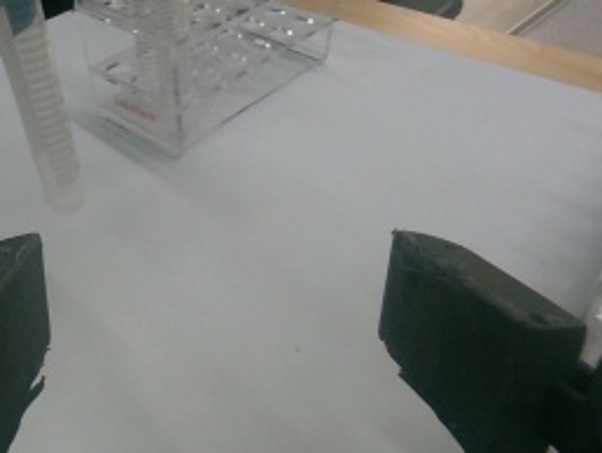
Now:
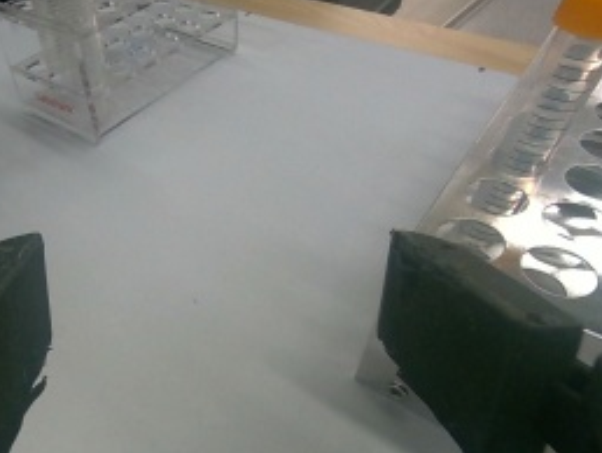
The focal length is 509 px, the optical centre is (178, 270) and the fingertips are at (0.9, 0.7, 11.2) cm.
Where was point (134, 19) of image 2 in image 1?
[229, 24]
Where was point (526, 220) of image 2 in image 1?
out of view
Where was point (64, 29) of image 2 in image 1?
[158, 32]
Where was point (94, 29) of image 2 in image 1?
[189, 33]
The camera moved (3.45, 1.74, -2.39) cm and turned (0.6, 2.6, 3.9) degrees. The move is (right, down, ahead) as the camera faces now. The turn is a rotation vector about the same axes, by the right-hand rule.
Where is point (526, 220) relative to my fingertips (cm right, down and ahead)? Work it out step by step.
Match in image 1: out of view, so can't triangulate
Depth by eye ≈ 15.4 cm
Right of the camera = (x - centre x) × depth / focal length = (526 - 178) × 15.4 / 509 = 10.5 cm
Down from the camera = (y - centre y) × depth / focal length = (220 - 270) × 15.4 / 509 = -1.5 cm
Offset = (right, down, depth) - fingertips = (10.5, -1.5, 15.4) - (0.9, 0.7, 11.2) = (9.6, -2.2, 4.2) cm
Between the fingers? no
